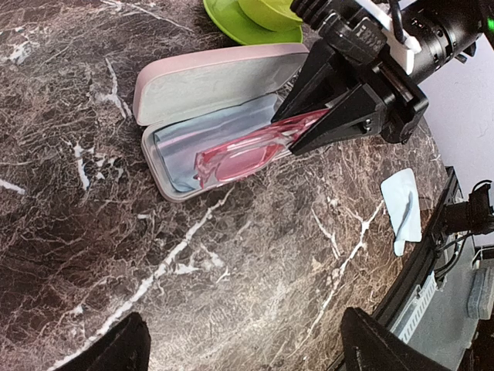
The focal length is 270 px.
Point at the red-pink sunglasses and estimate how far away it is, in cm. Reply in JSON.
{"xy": [239, 158], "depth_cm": 19.1}
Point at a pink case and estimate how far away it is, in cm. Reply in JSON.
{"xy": [208, 77], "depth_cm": 18.6}
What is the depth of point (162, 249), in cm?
20.7
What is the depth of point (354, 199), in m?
0.327
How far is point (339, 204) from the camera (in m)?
0.310
